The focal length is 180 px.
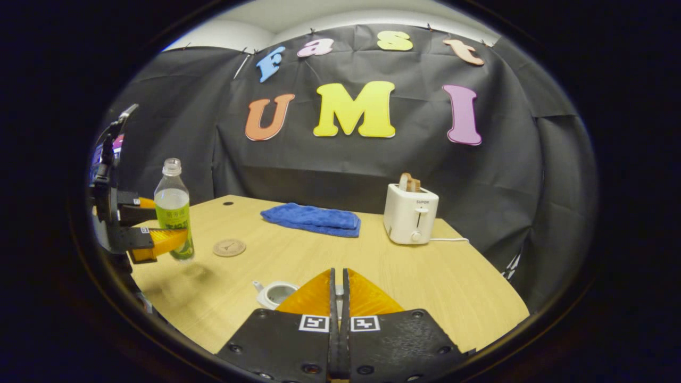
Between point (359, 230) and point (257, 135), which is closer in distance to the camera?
point (359, 230)

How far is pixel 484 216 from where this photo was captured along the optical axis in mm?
528

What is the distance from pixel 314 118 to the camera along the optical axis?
2.229 feet

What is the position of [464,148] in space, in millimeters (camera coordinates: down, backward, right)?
(-209, -503, 478)

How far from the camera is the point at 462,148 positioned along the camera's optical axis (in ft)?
1.67

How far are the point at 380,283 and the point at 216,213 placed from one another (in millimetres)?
665

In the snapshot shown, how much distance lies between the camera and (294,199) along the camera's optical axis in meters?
0.78

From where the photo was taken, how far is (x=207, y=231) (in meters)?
0.40

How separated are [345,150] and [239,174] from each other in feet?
2.07

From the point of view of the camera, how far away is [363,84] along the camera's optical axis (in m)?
0.58

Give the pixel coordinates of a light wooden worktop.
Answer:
(425,276)

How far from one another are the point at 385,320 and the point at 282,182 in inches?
31.03

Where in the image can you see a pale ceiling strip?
(298, 21)

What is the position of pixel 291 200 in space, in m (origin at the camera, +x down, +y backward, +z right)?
(0.026, -0.785, -0.241)

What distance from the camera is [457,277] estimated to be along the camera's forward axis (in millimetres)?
268

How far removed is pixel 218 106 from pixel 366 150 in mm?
1032

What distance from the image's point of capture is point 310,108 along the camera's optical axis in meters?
0.68

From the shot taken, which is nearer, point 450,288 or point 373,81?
point 450,288

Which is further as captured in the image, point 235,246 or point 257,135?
point 257,135
